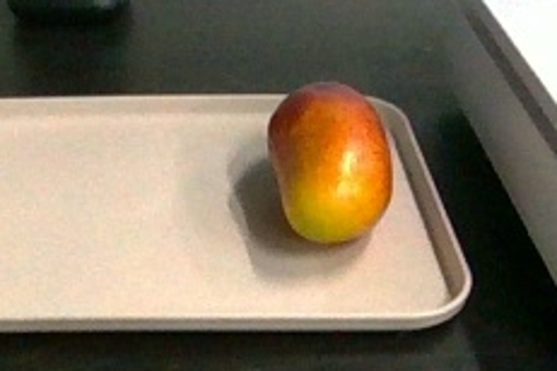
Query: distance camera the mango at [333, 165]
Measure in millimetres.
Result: approx. 463 mm
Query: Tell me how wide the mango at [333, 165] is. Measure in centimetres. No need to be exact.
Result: approx. 6 cm
